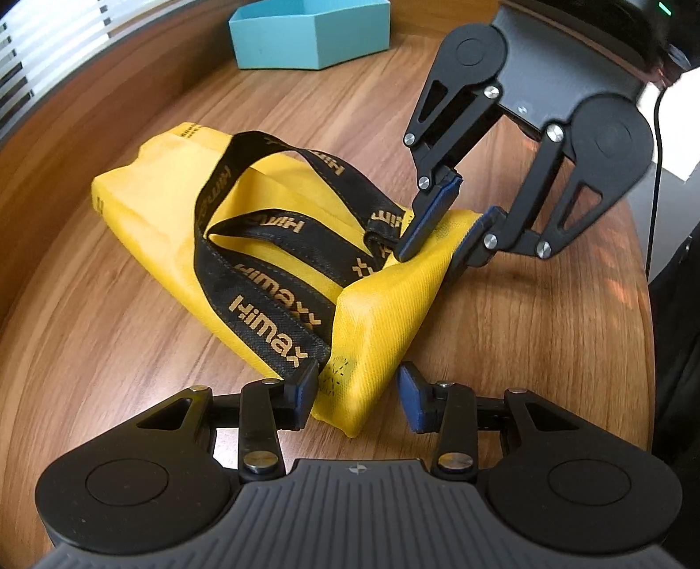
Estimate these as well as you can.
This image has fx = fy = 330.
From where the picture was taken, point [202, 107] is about 34.7 centimeters away.
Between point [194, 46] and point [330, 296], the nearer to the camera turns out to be point [330, 296].
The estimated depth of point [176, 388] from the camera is 17.9 centimeters.
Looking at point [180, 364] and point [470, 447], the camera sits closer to point [470, 447].
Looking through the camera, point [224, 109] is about 33.3 centimeters away.
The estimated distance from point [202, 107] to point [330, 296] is 34.1 centimeters.
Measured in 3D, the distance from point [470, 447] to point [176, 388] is 18.2 centimeters.
